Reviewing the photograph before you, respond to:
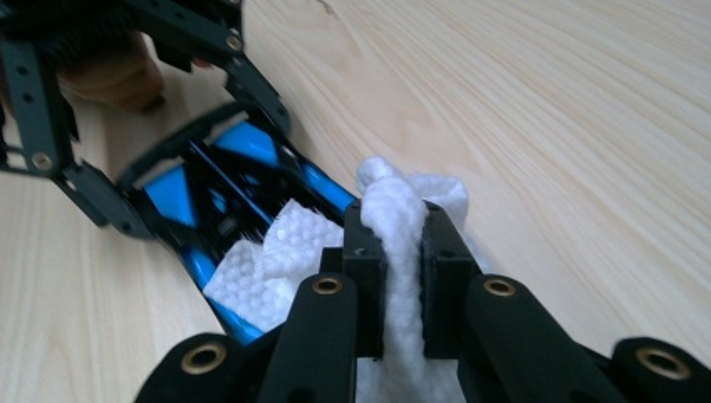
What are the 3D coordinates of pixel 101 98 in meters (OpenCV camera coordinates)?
(-0.136, -0.055, 0.194)

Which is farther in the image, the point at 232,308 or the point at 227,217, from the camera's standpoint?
the point at 227,217

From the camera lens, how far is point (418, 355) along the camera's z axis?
0.255ft

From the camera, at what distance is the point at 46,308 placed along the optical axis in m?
0.15

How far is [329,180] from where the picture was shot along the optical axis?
5.57 inches

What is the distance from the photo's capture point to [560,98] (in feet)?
0.61

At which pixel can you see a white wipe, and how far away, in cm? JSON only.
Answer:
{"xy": [394, 227], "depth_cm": 8.2}

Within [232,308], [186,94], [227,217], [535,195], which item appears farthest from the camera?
[186,94]

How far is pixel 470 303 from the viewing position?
65 mm

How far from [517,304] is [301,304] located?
1.47 inches

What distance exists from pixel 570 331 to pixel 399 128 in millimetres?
116

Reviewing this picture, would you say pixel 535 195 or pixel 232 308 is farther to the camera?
pixel 535 195

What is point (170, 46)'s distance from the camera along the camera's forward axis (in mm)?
163

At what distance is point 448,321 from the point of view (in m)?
0.07

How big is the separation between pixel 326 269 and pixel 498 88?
16.3cm

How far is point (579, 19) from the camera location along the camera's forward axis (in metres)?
0.23

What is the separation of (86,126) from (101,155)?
0.03 metres

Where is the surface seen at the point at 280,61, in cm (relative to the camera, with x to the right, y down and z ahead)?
(-4.9, -9.2, 23.8)
